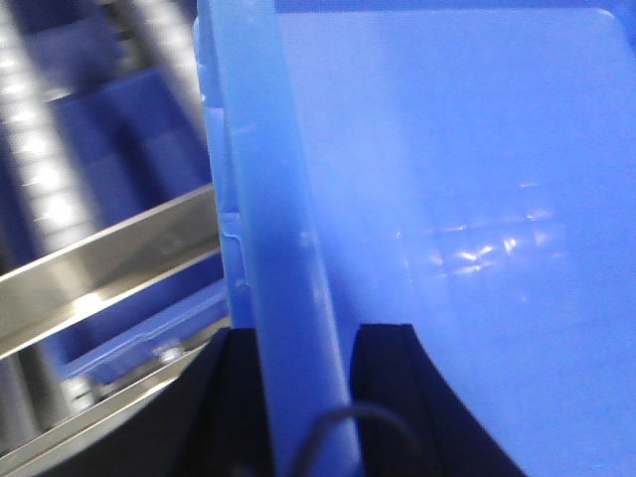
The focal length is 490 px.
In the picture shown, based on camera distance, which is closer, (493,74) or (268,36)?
(268,36)

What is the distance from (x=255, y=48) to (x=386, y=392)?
91 millimetres

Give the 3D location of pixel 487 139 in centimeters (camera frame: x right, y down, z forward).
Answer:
(11.3, -4.7, 30.7)

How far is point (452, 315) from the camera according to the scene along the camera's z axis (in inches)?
10.61

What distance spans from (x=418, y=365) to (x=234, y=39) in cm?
9.3

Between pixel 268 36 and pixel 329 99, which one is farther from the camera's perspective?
pixel 329 99

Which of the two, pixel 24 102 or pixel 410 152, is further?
pixel 24 102

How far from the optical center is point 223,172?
0.189 m

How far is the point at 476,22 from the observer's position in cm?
33.5

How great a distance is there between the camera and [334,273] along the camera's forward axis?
0.260m

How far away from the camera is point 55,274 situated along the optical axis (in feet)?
1.146

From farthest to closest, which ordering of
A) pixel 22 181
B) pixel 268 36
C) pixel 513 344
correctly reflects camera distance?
1. pixel 22 181
2. pixel 513 344
3. pixel 268 36

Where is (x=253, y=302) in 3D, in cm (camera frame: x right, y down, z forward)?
(-1.0, 1.7, 9.7)

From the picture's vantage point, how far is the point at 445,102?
30.9cm

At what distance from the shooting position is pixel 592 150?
31.9 cm

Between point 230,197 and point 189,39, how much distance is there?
14.15 inches

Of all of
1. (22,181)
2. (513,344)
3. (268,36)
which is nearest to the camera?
(268,36)

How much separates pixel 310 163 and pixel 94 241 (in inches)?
6.47

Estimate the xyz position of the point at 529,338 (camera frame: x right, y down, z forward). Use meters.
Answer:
(0.124, 0.068, 0.273)

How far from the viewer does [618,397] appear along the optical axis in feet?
0.893

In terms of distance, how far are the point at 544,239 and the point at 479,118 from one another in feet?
0.275

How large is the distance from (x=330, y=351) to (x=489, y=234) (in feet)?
0.732

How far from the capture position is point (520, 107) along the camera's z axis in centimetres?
32.0
